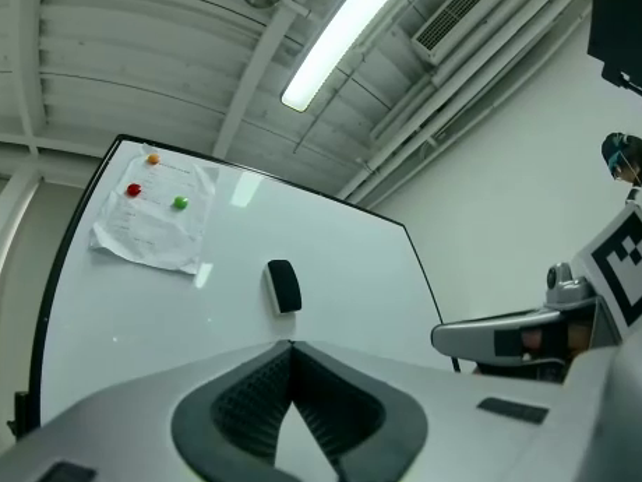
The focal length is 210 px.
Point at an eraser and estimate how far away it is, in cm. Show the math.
Position in the image: (282, 287)
Endpoints: (278, 260), (293, 312)
Span in pixels = sqrt((293 - 278)**2 + (312 - 260)**2) = 54 px
Actual span ~ 11.2 cm
Depth = focal length * actual span / span in pixels = 210 * 11.2 / 54 = 43.6 cm
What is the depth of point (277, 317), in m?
0.41
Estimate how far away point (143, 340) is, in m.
0.27
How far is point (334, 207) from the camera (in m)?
0.74
